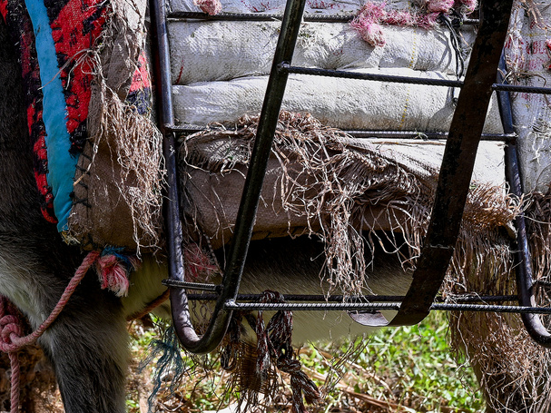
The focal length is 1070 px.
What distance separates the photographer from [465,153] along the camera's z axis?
2140mm

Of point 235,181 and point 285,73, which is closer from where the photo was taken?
point 285,73

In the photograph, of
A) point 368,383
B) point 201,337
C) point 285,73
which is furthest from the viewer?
point 368,383

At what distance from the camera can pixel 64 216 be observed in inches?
94.8

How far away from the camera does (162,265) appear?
8.57 ft

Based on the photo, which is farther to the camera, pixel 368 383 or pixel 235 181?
pixel 368 383

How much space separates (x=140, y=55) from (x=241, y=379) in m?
0.91

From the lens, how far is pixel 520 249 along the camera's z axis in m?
2.66

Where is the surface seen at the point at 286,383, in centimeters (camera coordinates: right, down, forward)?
(3, 49, 303)

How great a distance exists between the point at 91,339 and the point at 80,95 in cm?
62

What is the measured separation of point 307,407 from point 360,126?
5.21 feet

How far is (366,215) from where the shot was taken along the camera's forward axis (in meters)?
2.56

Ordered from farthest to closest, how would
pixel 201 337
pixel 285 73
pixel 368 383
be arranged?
pixel 368 383
pixel 201 337
pixel 285 73

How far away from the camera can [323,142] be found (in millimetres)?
2477

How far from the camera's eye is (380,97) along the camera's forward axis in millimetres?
2598

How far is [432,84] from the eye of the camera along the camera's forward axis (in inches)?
92.9

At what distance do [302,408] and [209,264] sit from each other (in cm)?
51

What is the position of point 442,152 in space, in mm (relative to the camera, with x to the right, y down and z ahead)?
(387, -130, 2623)

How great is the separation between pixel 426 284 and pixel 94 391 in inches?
34.7

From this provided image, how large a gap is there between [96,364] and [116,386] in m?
0.10

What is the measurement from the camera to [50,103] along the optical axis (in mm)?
2384

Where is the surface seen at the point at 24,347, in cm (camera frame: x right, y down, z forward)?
(-65, 37, 274)
